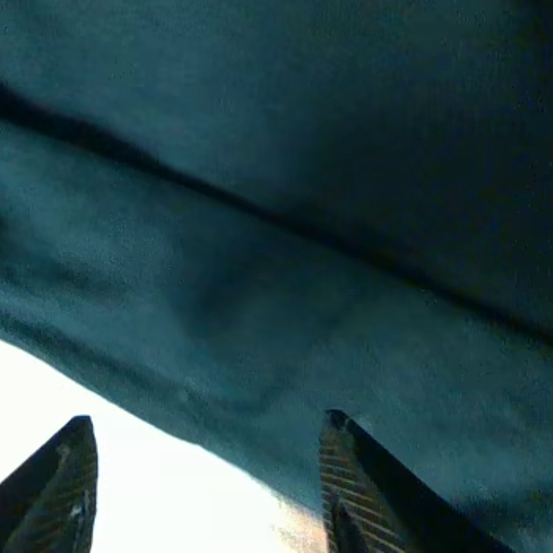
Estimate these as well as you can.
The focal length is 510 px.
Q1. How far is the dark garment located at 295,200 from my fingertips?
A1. I'd put it at 7.0 centimeters.

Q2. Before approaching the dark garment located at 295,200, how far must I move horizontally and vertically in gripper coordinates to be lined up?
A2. You'd move 2.4 centimeters right and 3.1 centimeters up.

